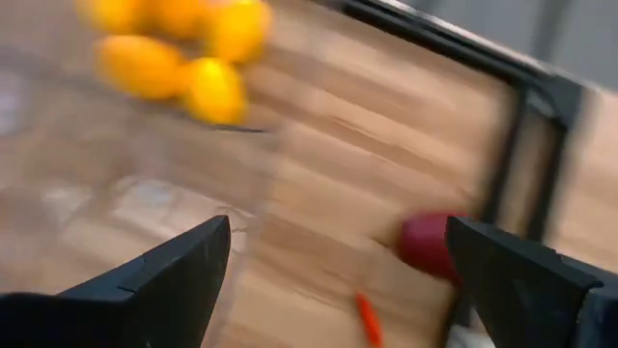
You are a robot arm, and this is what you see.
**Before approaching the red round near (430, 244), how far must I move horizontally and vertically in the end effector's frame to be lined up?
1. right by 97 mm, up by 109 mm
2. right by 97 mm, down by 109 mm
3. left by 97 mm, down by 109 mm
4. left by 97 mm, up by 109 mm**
2.

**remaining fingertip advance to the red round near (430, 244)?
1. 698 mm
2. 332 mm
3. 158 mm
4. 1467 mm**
3.

